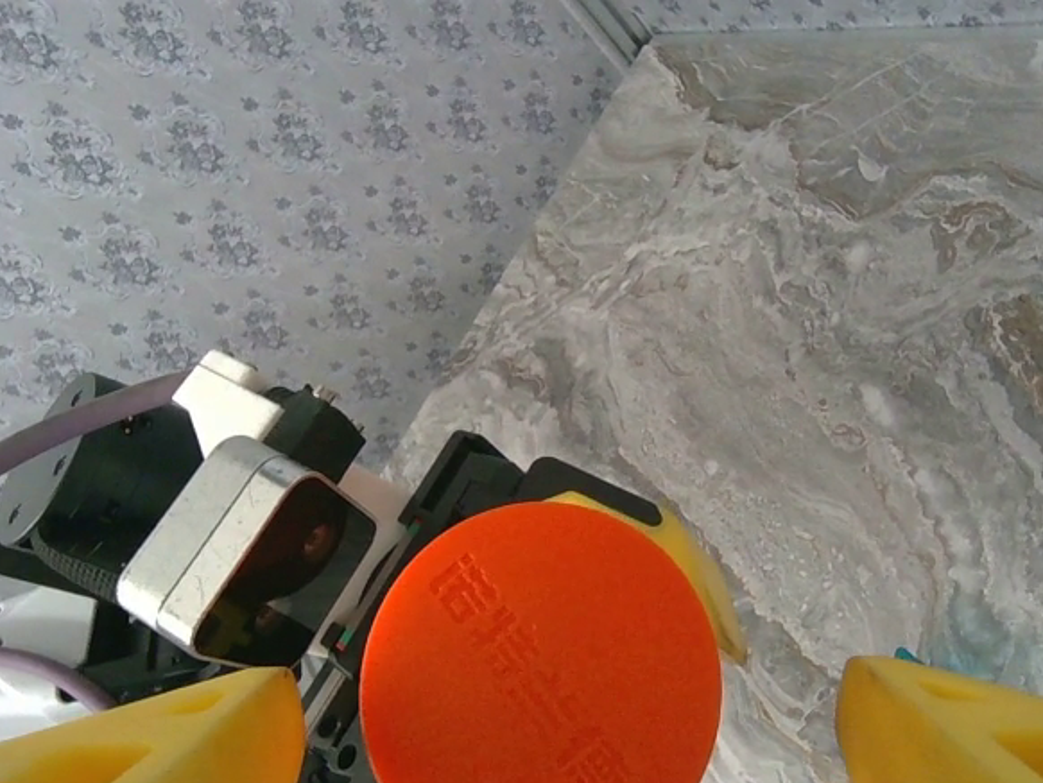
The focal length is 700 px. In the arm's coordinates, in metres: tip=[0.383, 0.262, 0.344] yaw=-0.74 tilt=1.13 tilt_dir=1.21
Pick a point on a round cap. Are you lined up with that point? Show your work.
Round cap: pixel (542, 685)
Where the gripper would land if it went straight down: (569, 695)
Gap right in the picture ≈ 0.000 m
Gap up in the picture ≈ 0.000 m
Picture right, in the arm's axes = (cos(yaw), sin(yaw)) = (cos(-0.74), sin(-0.74)) = (0.738, -0.674)
Picture up, in the arm's axes = (-sin(yaw), cos(yaw)) = (0.674, 0.738)
Move = gap right * picture right + gap up * picture up = 0.000 * (0.738, -0.674) + 0.000 * (0.674, 0.738) = (0.000, 0.000) m
Target = tip + move = (0.383, 0.262) + (0.000, 0.000) = (0.383, 0.262) m
Length of the move = sqrt(0.000^2 + 0.000^2) = 0.000 m
Lined up (within 0.02 m)? 0.000 < 0.02, so yes
